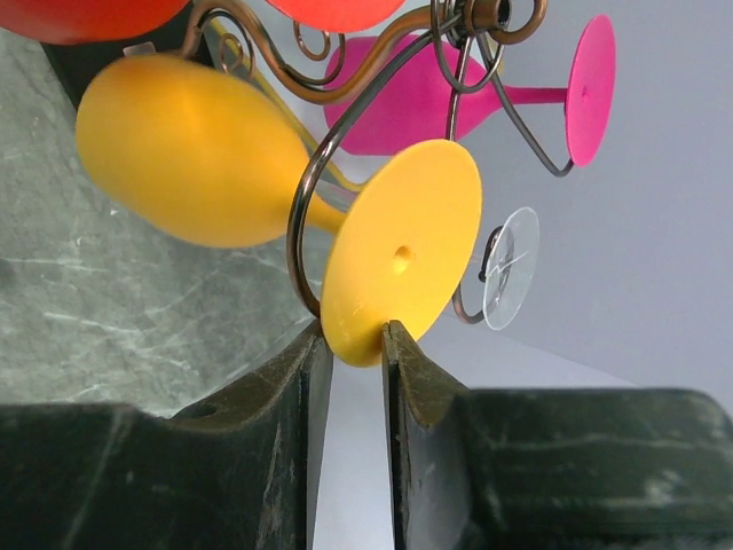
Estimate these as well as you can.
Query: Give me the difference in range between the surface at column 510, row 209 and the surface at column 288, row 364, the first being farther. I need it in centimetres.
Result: ~56.4 centimeters
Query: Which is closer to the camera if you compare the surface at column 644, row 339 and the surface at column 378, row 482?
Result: the surface at column 378, row 482
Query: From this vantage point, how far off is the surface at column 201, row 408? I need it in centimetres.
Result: ~8.1 centimeters
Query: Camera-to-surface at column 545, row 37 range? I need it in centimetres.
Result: ~56.2 centimeters
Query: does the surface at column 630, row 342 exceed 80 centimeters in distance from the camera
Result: no
